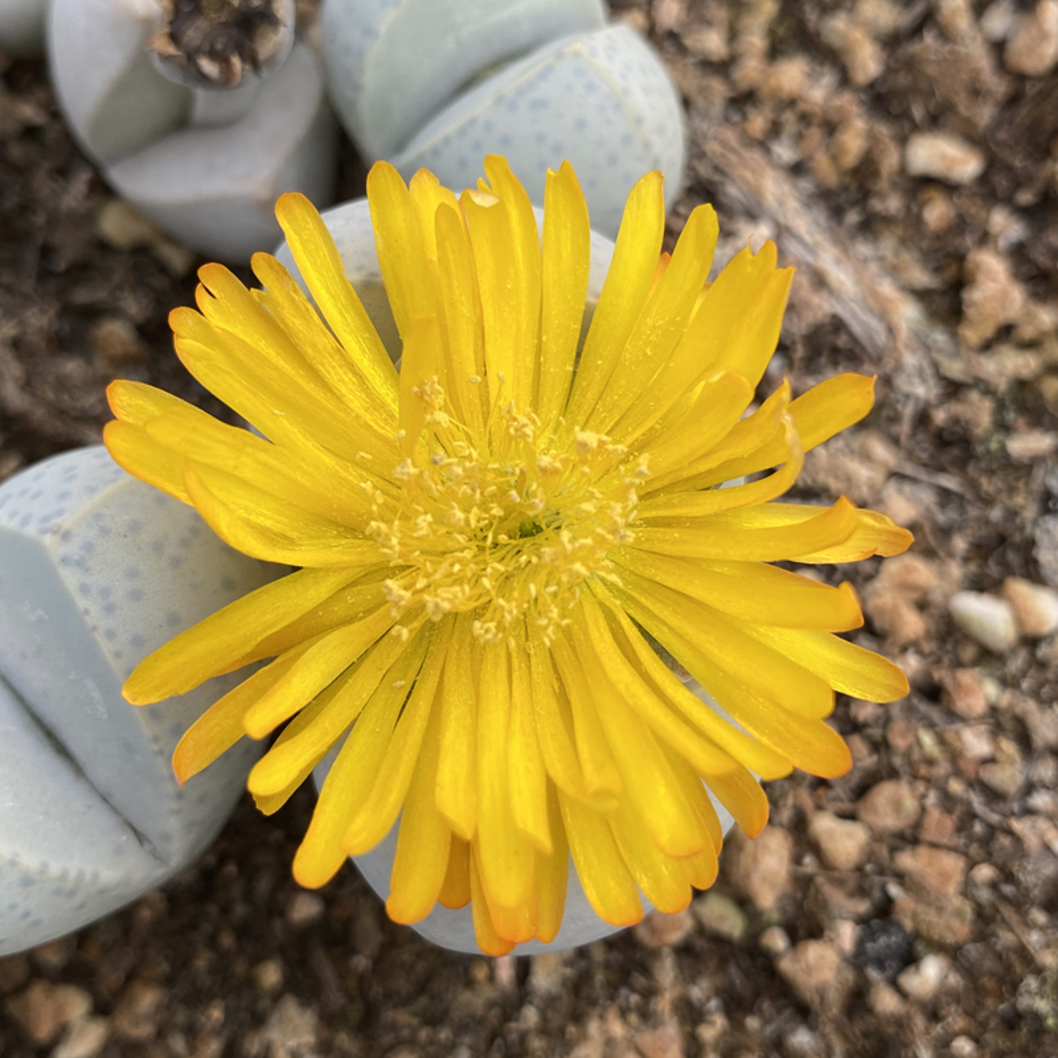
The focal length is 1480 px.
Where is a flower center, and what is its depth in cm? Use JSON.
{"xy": [507, 523], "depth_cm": 7.1}
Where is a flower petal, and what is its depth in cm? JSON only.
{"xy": [561, 288], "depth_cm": 6.9}
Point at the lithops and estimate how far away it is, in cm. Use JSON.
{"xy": [564, 123], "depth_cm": 8.0}
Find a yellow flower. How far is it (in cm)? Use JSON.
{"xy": [509, 548], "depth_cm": 7.1}
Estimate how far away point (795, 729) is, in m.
0.06
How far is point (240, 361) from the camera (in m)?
0.07
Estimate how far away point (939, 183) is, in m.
0.10
